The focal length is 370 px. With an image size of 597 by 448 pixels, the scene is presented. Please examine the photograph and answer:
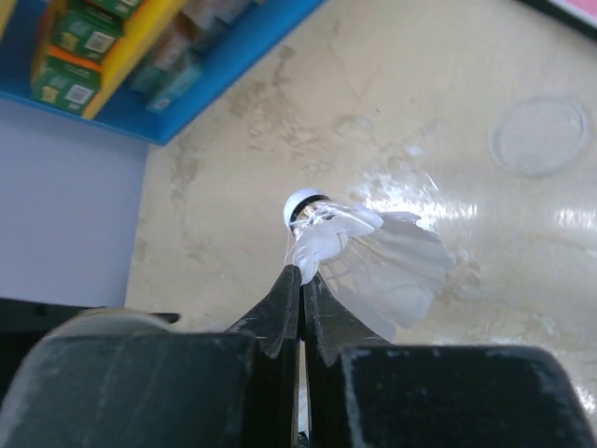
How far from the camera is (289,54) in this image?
485 mm

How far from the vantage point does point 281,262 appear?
1.483 ft

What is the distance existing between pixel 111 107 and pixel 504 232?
0.609 metres

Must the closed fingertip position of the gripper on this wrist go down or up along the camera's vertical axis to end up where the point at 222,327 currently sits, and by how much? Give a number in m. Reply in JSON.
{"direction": "down", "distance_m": 0.117}

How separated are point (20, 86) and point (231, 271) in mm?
391

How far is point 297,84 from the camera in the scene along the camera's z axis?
471 millimetres

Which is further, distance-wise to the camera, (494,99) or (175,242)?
(175,242)

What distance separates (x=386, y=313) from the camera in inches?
6.92

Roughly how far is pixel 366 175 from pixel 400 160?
1.59 inches

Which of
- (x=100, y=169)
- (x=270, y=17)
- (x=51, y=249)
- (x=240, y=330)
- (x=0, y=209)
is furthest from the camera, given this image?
(x=100, y=169)

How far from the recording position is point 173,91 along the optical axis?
2.015ft

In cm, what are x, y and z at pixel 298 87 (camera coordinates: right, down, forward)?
(-0.9, -18.2, 46.8)

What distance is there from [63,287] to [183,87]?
0.411 meters

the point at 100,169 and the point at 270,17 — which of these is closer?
the point at 270,17

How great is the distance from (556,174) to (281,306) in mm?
275

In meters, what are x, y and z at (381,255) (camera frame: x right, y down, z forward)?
(0.034, 0.012, 0.169)

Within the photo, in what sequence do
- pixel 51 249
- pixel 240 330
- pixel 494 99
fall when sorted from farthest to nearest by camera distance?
pixel 51 249 > pixel 494 99 > pixel 240 330

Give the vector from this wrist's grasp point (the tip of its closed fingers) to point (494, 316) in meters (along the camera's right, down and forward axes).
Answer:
(0.154, 0.052, 0.145)

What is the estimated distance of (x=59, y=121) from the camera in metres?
0.619

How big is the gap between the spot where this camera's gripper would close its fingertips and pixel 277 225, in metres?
0.316

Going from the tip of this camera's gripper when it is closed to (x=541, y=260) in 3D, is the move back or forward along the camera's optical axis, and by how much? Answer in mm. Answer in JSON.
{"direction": "forward", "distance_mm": 129}

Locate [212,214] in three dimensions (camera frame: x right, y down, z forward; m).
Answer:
(-0.141, -0.023, 0.554)

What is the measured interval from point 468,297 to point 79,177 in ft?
2.154

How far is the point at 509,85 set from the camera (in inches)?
12.07

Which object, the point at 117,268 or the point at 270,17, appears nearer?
the point at 270,17

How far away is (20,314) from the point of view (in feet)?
0.697

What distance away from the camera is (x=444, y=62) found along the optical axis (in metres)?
0.346
